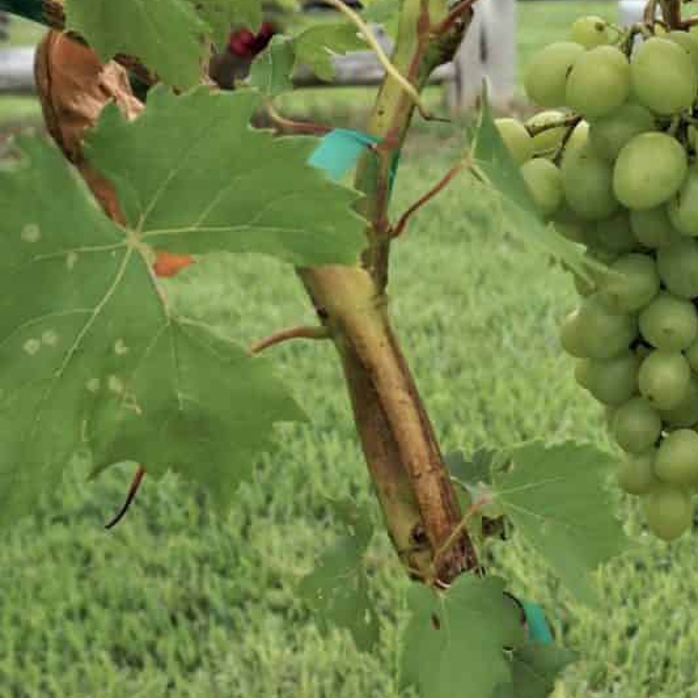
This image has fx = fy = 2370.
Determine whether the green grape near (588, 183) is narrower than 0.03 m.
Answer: yes
